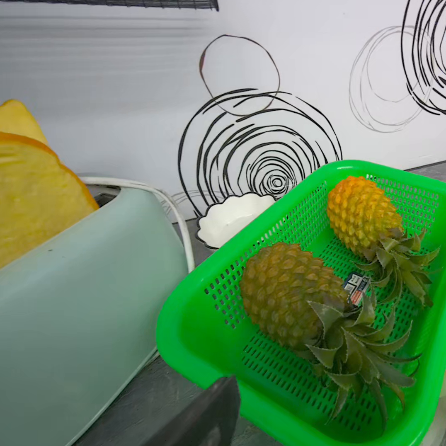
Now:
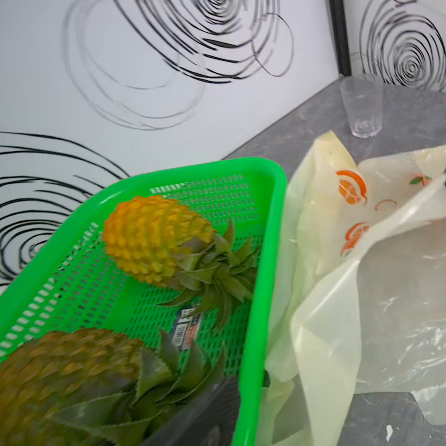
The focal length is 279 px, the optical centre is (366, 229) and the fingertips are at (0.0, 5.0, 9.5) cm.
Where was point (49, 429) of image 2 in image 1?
[292, 308]
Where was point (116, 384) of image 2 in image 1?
[335, 304]
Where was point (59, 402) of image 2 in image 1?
[301, 295]
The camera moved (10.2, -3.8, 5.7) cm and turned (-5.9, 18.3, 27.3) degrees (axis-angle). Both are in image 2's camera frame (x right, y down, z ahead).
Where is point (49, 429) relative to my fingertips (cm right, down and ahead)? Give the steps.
In image 1: (292, 308)
Lens distortion: small
With the camera's turn undone = (292, 308) rotated by (5.9, -18.3, -27.3) degrees = (237, 335)
Parallax in x = 237 - 49 = 188 px
Pixels from centre = 237 - 366 = -129 px
Depth = (focal length * move right - pixels from centre * move ahead) / parallax = (279 * 10.2 - (-129) * 5.7) / 188 = (2845.8 - (-735.3)) / 188 = 3581.1 / 188 = 19.0 cm
Right of the camera ≈ -21.7 cm
Down from the camera ≈ 12.7 cm
From the fingertips = (right, down, depth) - fingertips = (-21.7, 12.7, 19.0) - (0.0, 5.0, 9.5) = (-21.7, 7.7, 9.5) cm
Would closing now pinch that exact spot? no
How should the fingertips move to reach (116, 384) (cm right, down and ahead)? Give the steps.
In image 1: (335, 304)
Lens distortion: small
With the camera's turn undone = (335, 304) rotated by (5.9, -18.3, -27.3) degrees = (278, 306)
Parallax in x = 278 - 116 = 162 px
Pixels from centre = 278 - 366 = -88 px
Depth = (focal length * move right - pixels from centre * move ahead) / parallax = (279 * 10.2 - (-88) * 5.7) / 162 = (2845.8 - (-501.6)) / 162 = 3347.4 / 162 = 20.7 cm
Right of the camera ≈ -18.6 cm
Down from the camera ≈ 10.7 cm
From the fingertips = (right, down, depth) - fingertips = (-18.6, 10.7, 20.7) - (0.0, 5.0, 9.5) = (-18.6, 5.7, 11.2) cm
Would closing now pinch that exact spot? no
